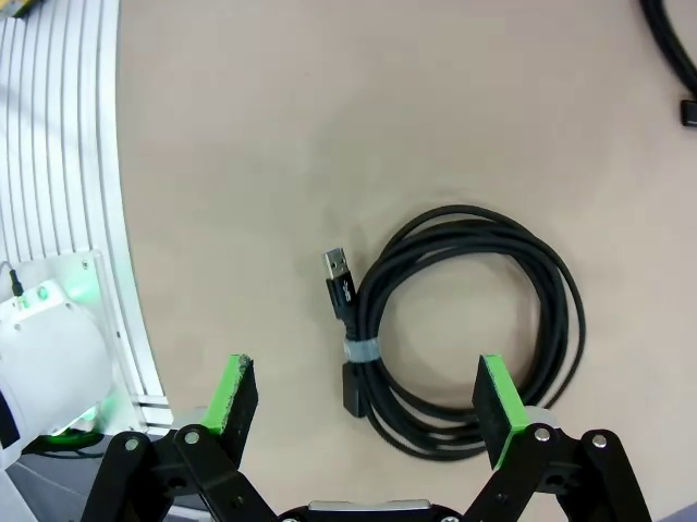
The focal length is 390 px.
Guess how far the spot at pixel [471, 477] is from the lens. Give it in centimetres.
About 23.7 centimetres
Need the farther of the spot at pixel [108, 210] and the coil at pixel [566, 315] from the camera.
The spot at pixel [108, 210]
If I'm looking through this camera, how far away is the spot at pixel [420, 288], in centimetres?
About 21.1 centimetres
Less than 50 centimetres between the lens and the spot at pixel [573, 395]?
Yep
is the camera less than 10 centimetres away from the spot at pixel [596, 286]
Nope
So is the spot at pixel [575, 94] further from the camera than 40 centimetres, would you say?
Nope
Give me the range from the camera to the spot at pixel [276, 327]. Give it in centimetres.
About 22.2 centimetres
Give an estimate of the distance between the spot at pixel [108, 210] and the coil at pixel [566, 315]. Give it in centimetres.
About 42.9 centimetres
